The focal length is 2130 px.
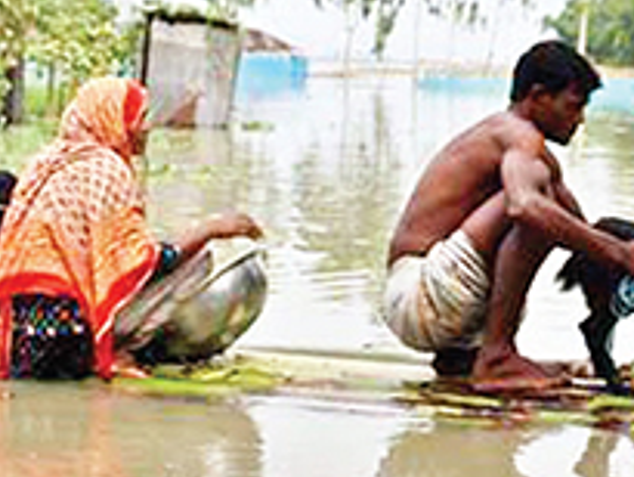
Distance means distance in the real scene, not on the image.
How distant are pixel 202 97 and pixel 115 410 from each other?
22.8m

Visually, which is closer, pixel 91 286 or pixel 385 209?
pixel 91 286

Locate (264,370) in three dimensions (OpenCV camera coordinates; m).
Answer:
(-0.17, 0.42, 6.78)

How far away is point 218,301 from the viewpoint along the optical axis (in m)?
6.74

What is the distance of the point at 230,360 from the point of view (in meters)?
7.02

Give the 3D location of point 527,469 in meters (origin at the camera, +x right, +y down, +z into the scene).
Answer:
(0.54, 0.59, 5.49)

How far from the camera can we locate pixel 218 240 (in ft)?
22.3

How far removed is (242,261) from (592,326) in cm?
114

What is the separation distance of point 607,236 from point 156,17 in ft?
72.7

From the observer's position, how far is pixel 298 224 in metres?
13.3

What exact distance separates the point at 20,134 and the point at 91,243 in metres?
18.2

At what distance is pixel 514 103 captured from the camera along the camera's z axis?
6707mm

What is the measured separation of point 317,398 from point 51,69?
20587mm

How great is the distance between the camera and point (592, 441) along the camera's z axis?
5844 millimetres

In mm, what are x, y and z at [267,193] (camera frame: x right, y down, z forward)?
(-370, -336, 15941)

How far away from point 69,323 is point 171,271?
391 millimetres

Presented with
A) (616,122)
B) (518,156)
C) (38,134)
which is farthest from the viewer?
(616,122)

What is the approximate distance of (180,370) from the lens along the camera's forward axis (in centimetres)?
676

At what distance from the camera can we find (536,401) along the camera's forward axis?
20.6 feet

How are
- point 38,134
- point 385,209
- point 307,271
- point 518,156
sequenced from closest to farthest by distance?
1. point 518,156
2. point 307,271
3. point 385,209
4. point 38,134

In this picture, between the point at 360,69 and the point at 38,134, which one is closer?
the point at 38,134

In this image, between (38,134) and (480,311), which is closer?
(480,311)

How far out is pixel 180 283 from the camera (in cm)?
674
